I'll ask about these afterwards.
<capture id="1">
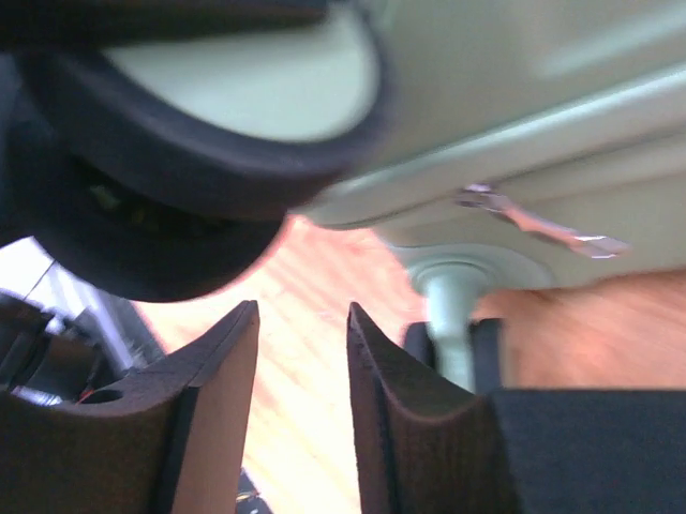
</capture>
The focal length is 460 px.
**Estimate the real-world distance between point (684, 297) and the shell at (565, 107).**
16.8 cm

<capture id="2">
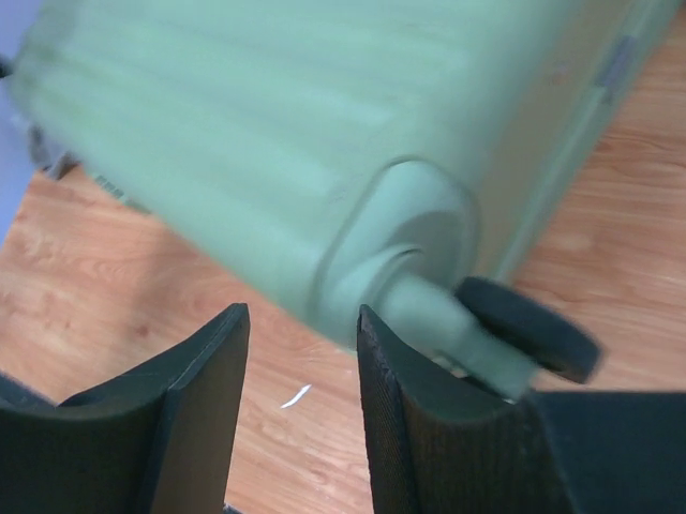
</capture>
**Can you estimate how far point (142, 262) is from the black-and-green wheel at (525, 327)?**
49.0 cm

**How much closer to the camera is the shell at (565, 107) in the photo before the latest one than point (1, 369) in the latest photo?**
47.4 cm

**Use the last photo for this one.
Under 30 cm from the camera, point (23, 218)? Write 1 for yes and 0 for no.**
0

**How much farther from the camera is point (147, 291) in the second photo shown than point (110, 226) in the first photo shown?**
44.9 cm

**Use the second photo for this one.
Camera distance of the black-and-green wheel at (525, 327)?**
14.9 cm

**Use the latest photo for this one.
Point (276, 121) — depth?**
19.4 cm

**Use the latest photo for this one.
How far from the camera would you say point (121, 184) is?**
24.3 cm

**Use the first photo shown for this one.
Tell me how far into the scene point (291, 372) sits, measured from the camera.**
33.0 cm

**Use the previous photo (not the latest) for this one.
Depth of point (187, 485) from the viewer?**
7.5 cm

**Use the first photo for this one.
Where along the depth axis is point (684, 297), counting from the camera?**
22.3 cm

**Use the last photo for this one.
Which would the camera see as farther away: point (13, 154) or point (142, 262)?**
point (13, 154)

